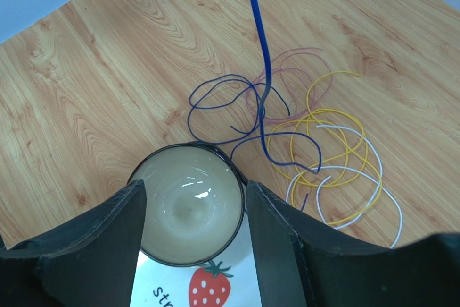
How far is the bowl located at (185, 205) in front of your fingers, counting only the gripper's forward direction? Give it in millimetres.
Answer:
The bowl located at (185, 205) is 108 mm ahead.
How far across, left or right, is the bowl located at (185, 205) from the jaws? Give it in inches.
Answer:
Looks like 0.5 in to the left.
